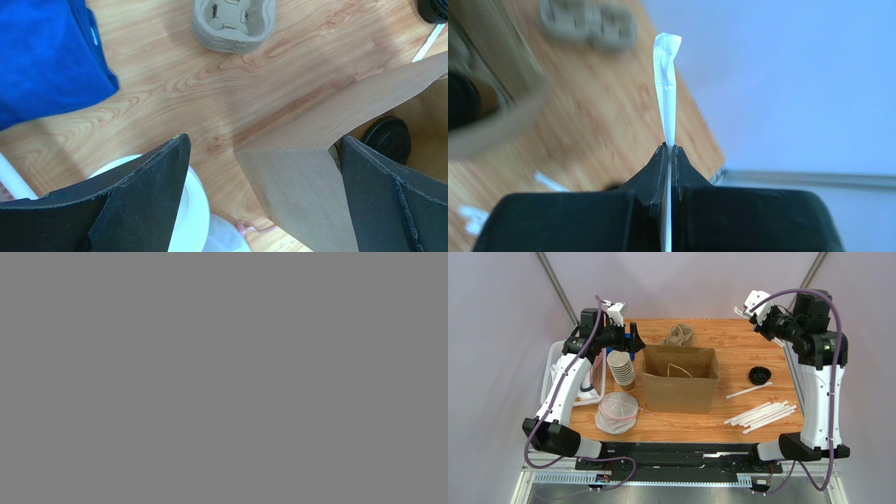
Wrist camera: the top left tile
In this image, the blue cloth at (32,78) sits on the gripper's left.
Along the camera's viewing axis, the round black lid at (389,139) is 0.372 m out.
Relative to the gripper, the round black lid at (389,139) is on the right.
